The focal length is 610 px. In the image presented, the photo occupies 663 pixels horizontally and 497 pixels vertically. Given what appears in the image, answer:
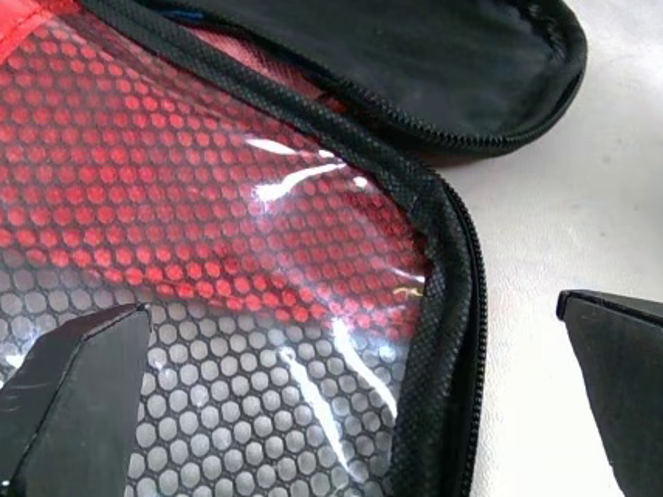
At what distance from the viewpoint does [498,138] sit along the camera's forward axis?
181mm

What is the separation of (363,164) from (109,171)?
0.209 ft

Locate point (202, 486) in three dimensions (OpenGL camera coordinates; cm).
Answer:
(-2.3, -4.3, -10.8)

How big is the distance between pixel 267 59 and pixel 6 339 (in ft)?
0.340

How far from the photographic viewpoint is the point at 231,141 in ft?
0.499

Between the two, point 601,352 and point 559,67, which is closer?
point 601,352

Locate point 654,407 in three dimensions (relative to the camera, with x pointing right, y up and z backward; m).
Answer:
(0.041, -0.021, -0.080)

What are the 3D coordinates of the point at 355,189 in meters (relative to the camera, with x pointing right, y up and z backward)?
(0.006, 0.015, -0.158)

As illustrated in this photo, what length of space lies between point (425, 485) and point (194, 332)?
0.054 metres

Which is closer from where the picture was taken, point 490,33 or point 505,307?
point 505,307

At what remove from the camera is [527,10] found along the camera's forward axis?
0.224m

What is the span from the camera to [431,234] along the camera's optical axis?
6.04 inches

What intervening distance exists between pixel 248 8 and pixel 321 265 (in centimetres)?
9.5

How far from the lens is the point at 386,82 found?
0.189 m

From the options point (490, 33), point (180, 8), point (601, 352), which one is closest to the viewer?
point (601, 352)

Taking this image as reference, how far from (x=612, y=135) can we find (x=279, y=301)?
14.7 centimetres

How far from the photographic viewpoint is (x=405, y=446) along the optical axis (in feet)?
0.401

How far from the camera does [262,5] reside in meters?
0.193

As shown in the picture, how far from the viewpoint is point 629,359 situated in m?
0.087

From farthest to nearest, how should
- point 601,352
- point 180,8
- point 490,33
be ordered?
point 490,33 → point 180,8 → point 601,352

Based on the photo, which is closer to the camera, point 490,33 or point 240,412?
point 240,412

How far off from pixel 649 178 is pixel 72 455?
201 millimetres

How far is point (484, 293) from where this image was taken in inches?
5.64
